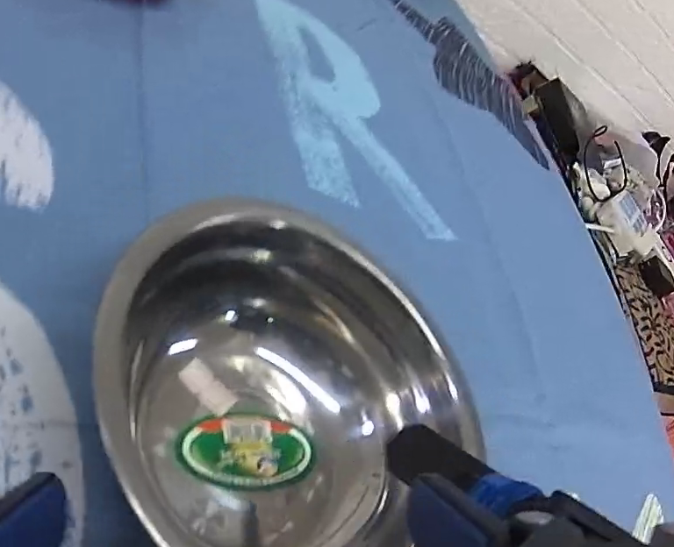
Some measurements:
<question>In this image, is the spot at pixel column 548, row 482 over 50 centimetres away from the camera?</question>
<answer>No</answer>
<question>Ranking the spot at pixel column 469, row 319 and the spot at pixel column 154, row 168 by distance from the camera, which comes out farther?</question>
<answer>The spot at pixel column 469, row 319</answer>
<question>Between the spot at pixel column 576, row 437 and the spot at pixel column 257, row 237, which is at greater depth?</question>
<answer>The spot at pixel column 576, row 437</answer>
<question>From the camera's point of view, is the spot at pixel column 647, row 424 more than 80 centimetres away?</question>
<answer>No</answer>
<question>distance the spot at pixel column 381, row 514 and the spot at pixel column 576, row 437</question>
<answer>About 21.3 centimetres</answer>
<question>Estimate the distance between the camera and the spot at pixel column 381, row 514.</question>
<answer>About 21.1 centimetres</answer>
<question>What's the distance between the spot at pixel column 154, row 168 and the spot at pixel column 647, row 424?</question>
<answer>About 41.0 centimetres</answer>
